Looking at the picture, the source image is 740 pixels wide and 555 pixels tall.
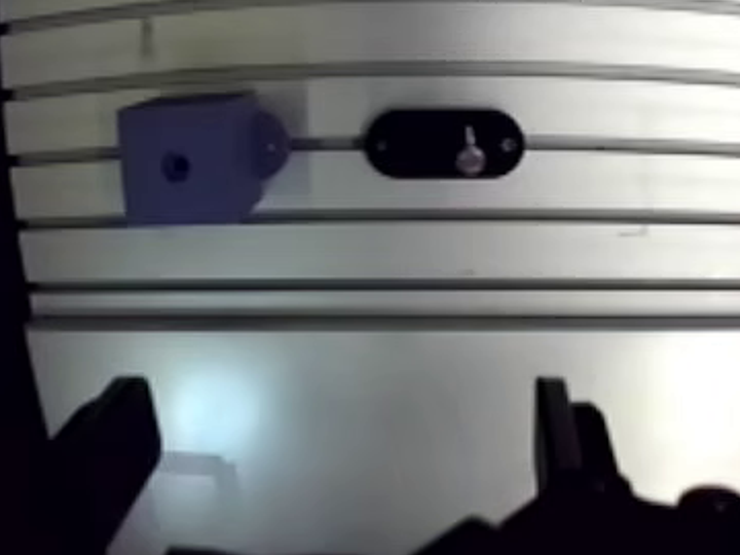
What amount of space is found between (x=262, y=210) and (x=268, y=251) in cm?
2.9

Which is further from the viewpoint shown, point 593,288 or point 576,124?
point 593,288

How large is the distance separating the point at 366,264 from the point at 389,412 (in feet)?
0.369

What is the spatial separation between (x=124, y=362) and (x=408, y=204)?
24.6cm

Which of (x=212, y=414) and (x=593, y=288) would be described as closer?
(x=593, y=288)

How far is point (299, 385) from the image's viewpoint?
1.891 ft

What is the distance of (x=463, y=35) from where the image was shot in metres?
0.496

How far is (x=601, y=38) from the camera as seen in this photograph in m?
0.487

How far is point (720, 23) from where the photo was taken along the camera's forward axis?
0.474m

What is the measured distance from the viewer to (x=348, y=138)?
0.532m

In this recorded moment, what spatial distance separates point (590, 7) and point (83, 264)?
1.339 ft

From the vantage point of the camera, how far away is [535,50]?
494 millimetres

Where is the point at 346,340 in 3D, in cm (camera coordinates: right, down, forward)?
(-1.7, 4.4, 56.2)

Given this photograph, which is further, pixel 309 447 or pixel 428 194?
pixel 309 447

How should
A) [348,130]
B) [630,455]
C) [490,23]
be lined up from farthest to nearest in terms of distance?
1. [630,455]
2. [348,130]
3. [490,23]

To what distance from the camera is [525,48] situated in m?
0.494

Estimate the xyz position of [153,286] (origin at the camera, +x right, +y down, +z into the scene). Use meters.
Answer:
(-0.163, 0.006, 0.577)

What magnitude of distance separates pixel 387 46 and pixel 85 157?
0.775ft

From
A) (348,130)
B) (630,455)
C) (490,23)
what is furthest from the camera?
(630,455)

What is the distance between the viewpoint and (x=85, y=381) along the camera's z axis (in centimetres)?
59.1

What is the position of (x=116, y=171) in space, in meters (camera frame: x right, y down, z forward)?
(-0.185, -0.077, 0.549)

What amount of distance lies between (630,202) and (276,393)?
29.0 centimetres

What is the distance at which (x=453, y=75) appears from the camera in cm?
50.7
